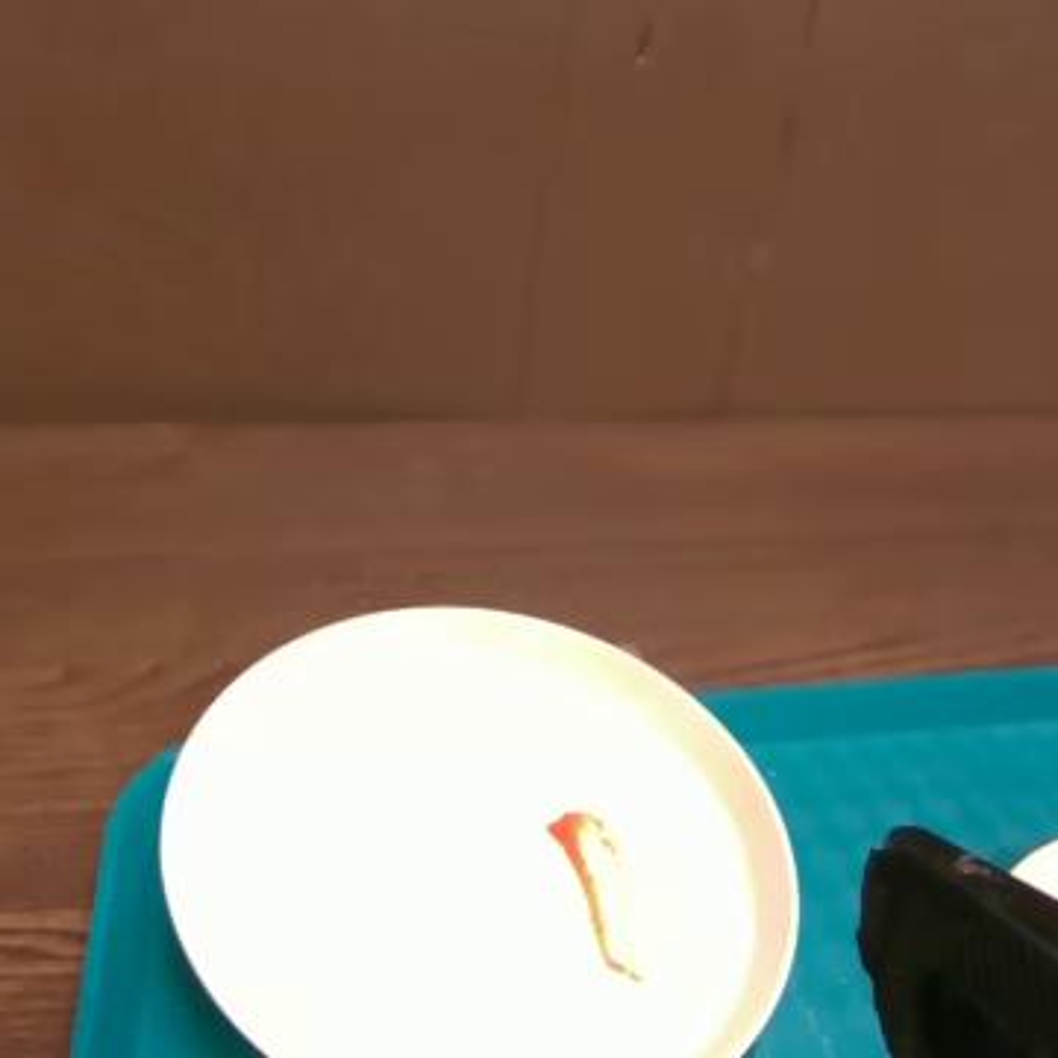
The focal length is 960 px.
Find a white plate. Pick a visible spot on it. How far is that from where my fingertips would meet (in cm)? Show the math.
Where the fingertips would meet: at (394, 869), depth ≈ 9.5 cm
White plate: at (389, 753), depth ≈ 32.7 cm
Forward = object depth - fingertip depth = 32.7 - 9.5 = 23.2 cm
Right of the fingertips ≈ -0.4 cm
Down from the fingertips ≈ 4.2 cm
Straight-line distance = sqrt(forward^2 + right^2 + down^2) = sqrt(23.2^2 + (-0.4)^2 + 4.2^2) = 23.6 cm
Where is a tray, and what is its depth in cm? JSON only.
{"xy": [1030, 753], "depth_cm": 36.2}
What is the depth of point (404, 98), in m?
0.514
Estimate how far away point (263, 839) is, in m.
0.291
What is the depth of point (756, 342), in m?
0.617
